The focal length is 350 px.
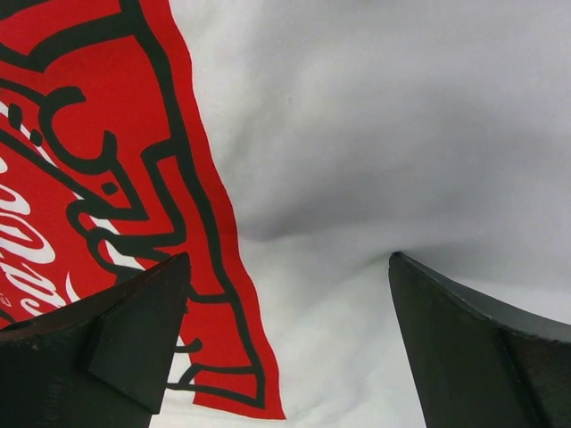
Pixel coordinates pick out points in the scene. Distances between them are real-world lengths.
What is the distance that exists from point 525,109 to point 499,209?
3.6cm

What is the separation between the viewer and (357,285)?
0.161 metres

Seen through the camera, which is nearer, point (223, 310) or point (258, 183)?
point (258, 183)

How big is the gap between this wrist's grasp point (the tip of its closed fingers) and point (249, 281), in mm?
36

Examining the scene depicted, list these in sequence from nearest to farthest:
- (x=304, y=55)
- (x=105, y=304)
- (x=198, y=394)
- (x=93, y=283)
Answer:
(x=105, y=304)
(x=304, y=55)
(x=93, y=283)
(x=198, y=394)

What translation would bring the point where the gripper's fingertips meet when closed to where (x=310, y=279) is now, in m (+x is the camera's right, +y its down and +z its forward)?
(0.010, 0.011, 0.017)

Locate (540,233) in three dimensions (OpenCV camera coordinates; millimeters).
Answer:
(92, 5, 130)

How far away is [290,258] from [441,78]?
9.5 centimetres

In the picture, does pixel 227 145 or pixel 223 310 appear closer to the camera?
pixel 227 145

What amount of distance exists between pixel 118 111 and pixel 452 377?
0.155 meters

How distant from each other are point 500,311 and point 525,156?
0.063 meters

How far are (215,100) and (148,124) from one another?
0.033 m

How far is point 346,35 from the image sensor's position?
11.3 centimetres

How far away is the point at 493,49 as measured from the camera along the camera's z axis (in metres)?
0.106

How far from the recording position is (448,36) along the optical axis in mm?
107

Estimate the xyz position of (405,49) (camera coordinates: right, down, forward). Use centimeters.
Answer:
(3.6, -5.4, 11.1)

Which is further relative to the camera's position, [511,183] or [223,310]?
[223,310]

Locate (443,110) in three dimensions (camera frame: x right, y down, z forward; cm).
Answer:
(5.1, -3.7, 11.7)

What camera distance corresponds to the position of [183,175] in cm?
15.5

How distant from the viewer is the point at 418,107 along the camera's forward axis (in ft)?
0.389

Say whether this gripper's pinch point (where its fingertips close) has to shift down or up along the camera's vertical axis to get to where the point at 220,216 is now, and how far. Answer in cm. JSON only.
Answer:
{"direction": "up", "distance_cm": 1.9}

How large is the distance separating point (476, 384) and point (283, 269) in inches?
3.98

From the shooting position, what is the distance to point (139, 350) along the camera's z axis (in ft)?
0.324

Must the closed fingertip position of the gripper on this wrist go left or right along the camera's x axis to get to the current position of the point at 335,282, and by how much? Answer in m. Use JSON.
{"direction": "right", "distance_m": 0.022}

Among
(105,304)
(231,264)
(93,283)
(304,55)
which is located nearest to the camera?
(105,304)

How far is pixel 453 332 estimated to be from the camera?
9.0 centimetres

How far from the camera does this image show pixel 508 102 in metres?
0.111
